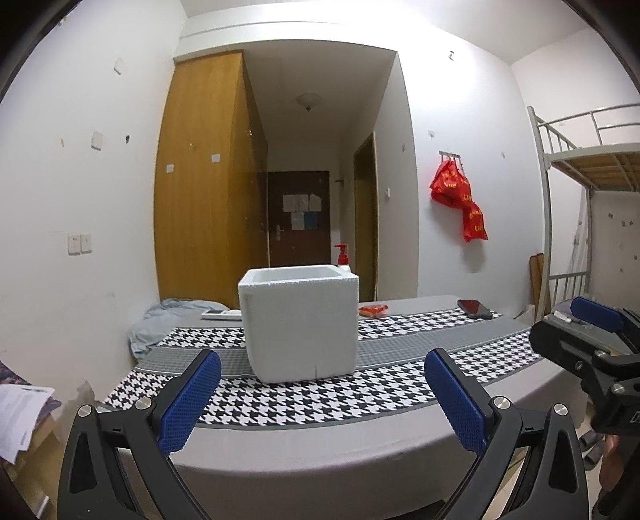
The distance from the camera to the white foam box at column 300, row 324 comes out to 14 in.
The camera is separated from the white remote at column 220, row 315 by 26 in.
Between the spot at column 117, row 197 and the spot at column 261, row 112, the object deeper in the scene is the spot at column 261, row 112.
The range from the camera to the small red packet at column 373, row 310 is 26 in.
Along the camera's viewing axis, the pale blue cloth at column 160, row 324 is 47 in out.
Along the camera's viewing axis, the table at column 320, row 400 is 13 in out.
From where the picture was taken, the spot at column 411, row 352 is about 18 in away.
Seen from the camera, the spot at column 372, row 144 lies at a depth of 89 in.
